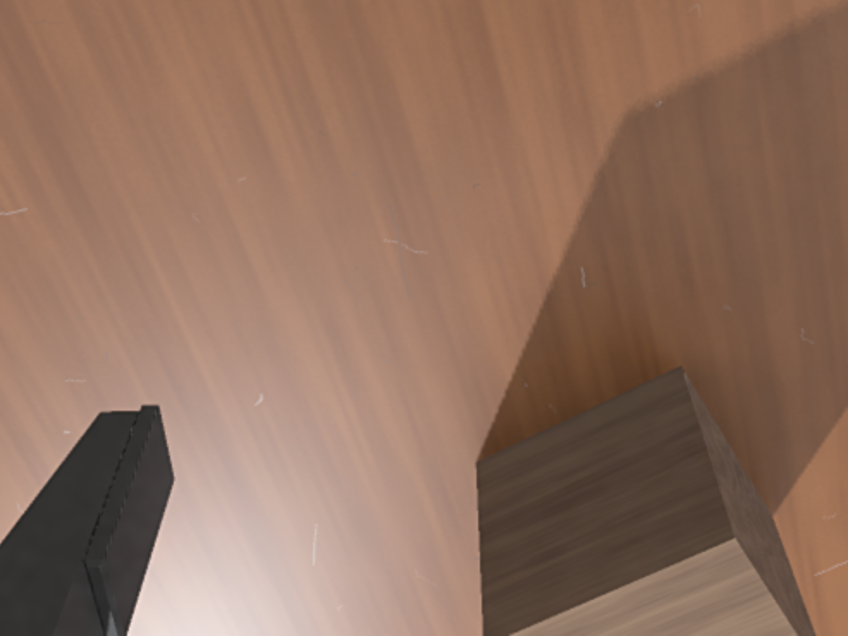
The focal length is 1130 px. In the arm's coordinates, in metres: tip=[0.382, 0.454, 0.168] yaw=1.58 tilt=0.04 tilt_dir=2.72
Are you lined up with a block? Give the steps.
Block: at (632, 528)
Where the gripper would land: (516, 113)
Gap right in the image: about 0.019 m
Gap up in the image: about -0.069 m
Image right, in the arm's axes = (cos(yaw), sin(yaw)) = (cos(1.58), sin(1.58)) = (-0.009, 1.000)
Image up, in the arm's axes = (-sin(yaw), cos(yaw)) = (-1.000, -0.009)
Move = gap right * image right + gap up * image up = 0.019 * (-0.009, 1.000) + (-0.069) * (-1.000, -0.009) = (0.069, 0.020) m
Target = tip + move = (0.382, 0.454) + (0.069, 0.020) = (0.451, 0.474) m
Length of the move = sqrt(0.069^2 + 0.020^2) = 0.072 m
Lined up (within 0.02 m)? 0.072 >= 0.02, so no
